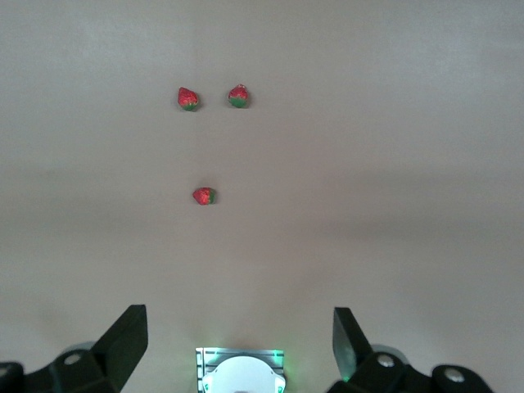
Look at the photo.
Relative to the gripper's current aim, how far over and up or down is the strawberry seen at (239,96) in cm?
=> 2.5 centimeters left, 18.2 centimeters up.
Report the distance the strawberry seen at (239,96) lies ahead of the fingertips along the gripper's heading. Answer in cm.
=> Approx. 37.0 centimeters.
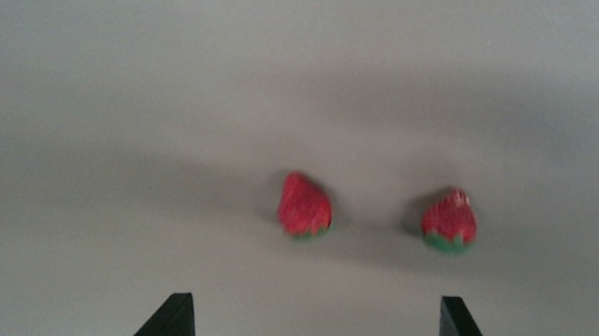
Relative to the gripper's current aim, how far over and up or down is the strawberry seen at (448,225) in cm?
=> 6.7 centimeters right, 1.0 centimeters up.
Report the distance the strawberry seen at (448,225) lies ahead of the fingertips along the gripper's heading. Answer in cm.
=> Approx. 7.1 centimeters.
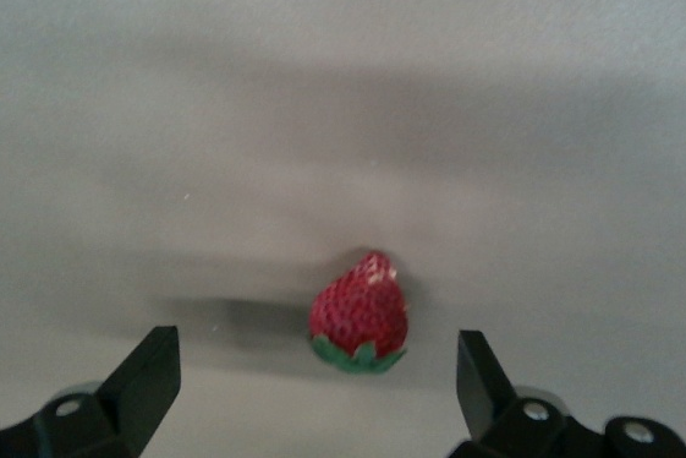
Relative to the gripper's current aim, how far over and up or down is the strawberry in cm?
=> 1.2 centimeters right, 1.7 centimeters up.
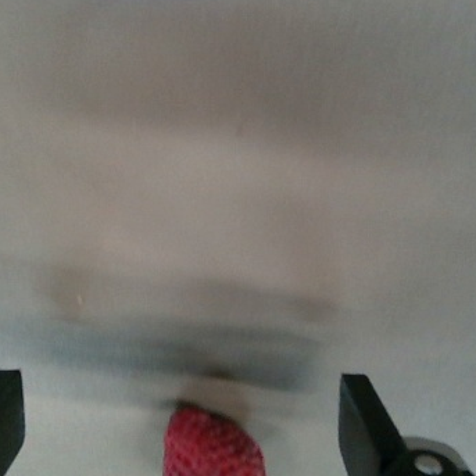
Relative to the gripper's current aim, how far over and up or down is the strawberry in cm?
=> 0.8 centimeters right, 1.5 centimeters down.
